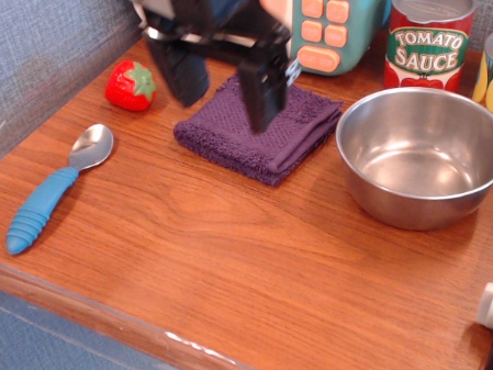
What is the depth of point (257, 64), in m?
0.33
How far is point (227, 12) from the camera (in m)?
0.34
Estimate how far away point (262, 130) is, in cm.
37.1
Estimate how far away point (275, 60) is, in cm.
34.0
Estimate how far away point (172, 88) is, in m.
0.39
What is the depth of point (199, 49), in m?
0.36
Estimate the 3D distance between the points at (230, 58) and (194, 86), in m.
0.05
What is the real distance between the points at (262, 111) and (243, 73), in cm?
2.6
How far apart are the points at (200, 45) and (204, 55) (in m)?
0.006
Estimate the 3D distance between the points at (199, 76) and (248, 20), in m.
0.07
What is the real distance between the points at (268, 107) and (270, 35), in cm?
5.5
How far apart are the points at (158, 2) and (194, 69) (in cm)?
4.9
